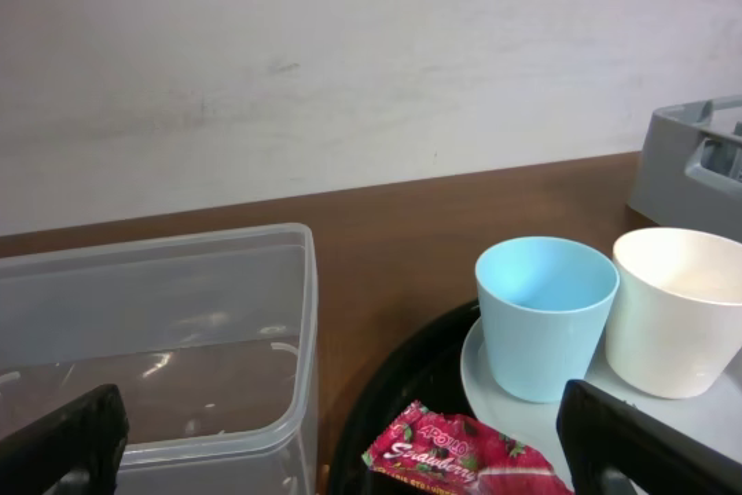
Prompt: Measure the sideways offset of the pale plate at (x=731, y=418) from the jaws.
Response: Right: 8.9 inches.

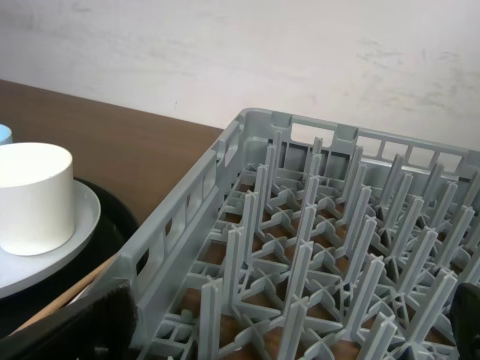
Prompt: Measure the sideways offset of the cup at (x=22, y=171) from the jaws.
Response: Left: 9.9 inches.

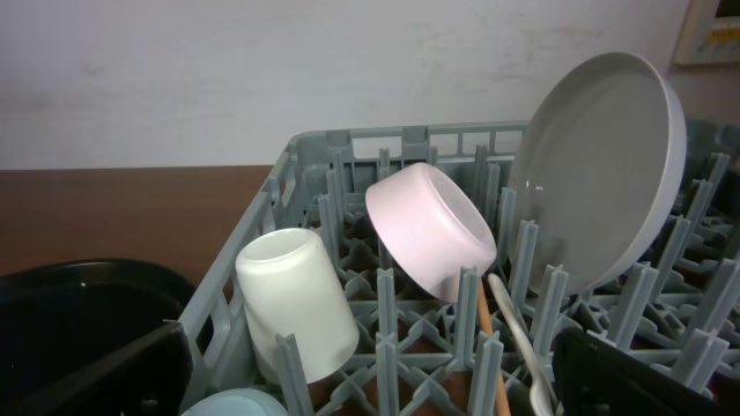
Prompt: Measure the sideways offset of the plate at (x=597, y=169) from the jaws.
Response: Right: 6.9 inches.

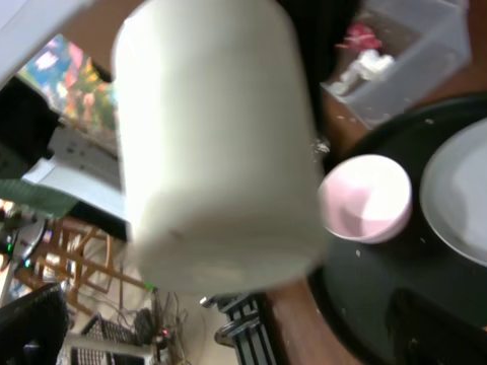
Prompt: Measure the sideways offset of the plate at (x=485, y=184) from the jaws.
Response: Right: 11.8 inches.

